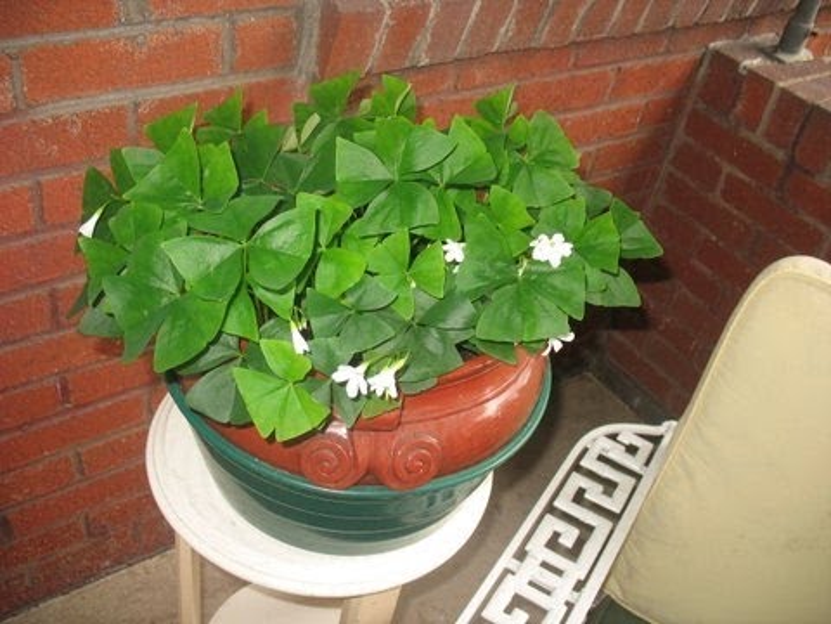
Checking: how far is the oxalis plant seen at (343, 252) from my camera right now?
96.7 cm

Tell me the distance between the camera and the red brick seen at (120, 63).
117.8 cm

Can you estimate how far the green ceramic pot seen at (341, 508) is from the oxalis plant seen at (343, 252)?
22.7 cm

